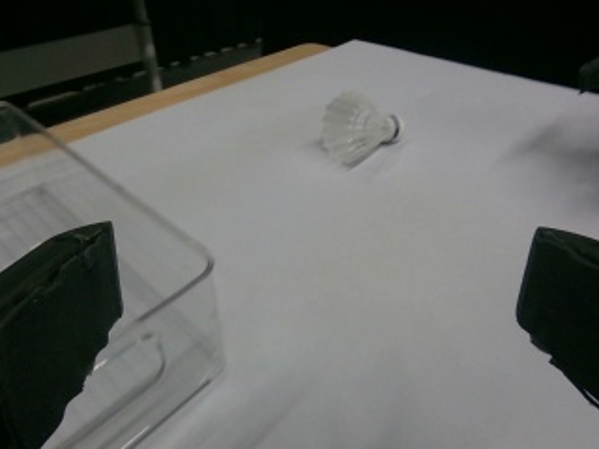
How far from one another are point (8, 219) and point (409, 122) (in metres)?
0.39

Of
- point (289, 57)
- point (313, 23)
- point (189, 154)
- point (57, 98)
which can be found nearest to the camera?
point (189, 154)

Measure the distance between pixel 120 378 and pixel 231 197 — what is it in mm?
167

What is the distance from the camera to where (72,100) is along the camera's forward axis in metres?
1.99

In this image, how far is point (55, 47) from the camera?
144.6 cm

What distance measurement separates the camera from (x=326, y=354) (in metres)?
0.22

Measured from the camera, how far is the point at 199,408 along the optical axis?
0.20 m

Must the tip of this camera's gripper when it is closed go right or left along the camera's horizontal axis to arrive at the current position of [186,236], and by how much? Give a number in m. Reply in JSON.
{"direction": "left", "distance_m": 0.054}

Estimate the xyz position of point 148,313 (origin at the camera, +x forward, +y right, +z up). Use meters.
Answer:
(0.149, -0.056, -0.033)

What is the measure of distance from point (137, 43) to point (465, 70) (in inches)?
57.88

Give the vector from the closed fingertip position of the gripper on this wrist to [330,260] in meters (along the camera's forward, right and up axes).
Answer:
(0.167, 0.017, -0.017)

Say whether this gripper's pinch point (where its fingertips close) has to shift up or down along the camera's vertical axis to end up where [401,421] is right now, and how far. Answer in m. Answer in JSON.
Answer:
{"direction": "down", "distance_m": 0.088}

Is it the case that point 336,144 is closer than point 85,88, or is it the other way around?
point 336,144

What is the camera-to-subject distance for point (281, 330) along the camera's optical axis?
23.6cm

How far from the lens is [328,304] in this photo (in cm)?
25.2

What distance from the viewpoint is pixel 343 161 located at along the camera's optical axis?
0.38 m

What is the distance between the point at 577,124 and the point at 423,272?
32.3 cm

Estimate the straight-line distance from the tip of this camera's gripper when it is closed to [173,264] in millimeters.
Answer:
117

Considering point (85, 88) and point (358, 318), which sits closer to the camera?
point (358, 318)

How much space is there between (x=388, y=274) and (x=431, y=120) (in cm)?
25.0

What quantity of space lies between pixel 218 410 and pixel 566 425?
169 millimetres

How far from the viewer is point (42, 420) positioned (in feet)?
0.21

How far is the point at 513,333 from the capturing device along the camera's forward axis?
24.0 centimetres

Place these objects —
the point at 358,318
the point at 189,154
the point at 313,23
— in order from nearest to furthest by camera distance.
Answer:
the point at 358,318, the point at 189,154, the point at 313,23

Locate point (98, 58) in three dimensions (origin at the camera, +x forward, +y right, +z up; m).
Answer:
(1.558, -0.793, 0.653)

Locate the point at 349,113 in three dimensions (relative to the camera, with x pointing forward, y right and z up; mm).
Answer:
(379, 46, 103)
